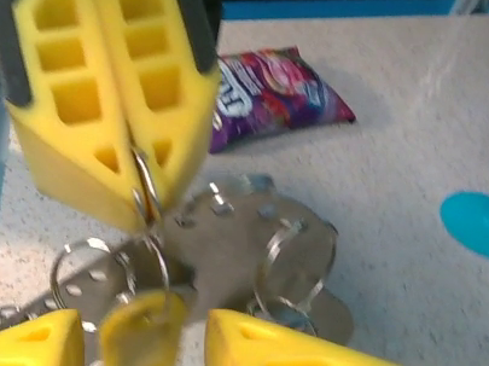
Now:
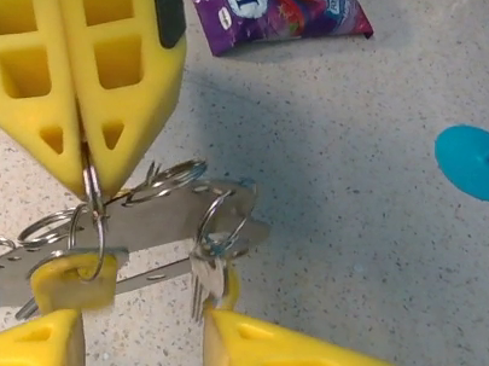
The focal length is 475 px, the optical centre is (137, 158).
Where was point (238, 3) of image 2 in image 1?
[225, 104]
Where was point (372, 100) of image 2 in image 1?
[368, 178]
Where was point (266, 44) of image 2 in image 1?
[257, 138]
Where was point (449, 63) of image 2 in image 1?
[434, 137]
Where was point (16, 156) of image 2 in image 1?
[27, 266]
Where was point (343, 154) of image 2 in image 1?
[350, 231]
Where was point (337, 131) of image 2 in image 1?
[340, 210]
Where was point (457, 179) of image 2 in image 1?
[470, 243]
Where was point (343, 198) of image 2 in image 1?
[359, 275]
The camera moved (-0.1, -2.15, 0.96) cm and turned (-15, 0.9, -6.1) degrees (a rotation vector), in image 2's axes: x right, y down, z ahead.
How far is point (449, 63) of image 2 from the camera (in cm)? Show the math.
Match in image 1: (434, 137)
Lens distortion: too large to triangulate
Depth: about 46.2 cm
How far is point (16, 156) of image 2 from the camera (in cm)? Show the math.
Match in image 1: (27, 266)
Lens distortion: small
Without the rotation = (27, 266) rotated by (15, -0.9, 6.1) degrees = (17, 128)
Disparity in y = 128 - 156 = -28 px
Pixels from centre = 128 - 158 = -30 px
Depth = (focal length * move down - pixels from centre * move ahead) / disparity = (475 * (-2.15) - (-30) * 0.96) / (-28) = (-1021.25 - (-28.8)) / (-28) = -992.45 / (-28) = 35.4 cm
